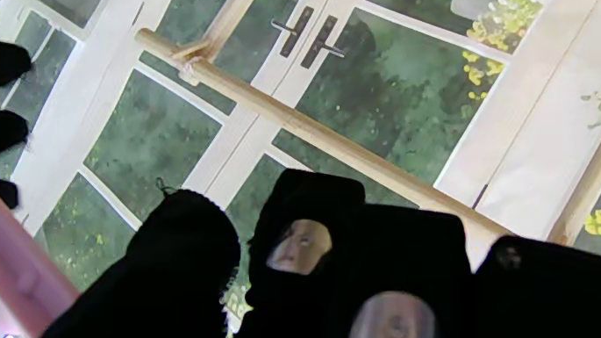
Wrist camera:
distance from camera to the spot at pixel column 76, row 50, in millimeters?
815 millimeters
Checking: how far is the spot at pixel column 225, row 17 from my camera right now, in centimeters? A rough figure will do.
39 centimeters
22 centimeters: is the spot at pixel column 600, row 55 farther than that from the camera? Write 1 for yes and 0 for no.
1
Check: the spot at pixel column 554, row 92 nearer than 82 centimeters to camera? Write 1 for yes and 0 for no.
1
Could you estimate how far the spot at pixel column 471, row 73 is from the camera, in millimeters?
505 millimeters
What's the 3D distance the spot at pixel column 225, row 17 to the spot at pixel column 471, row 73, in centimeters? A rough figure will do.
27 centimeters
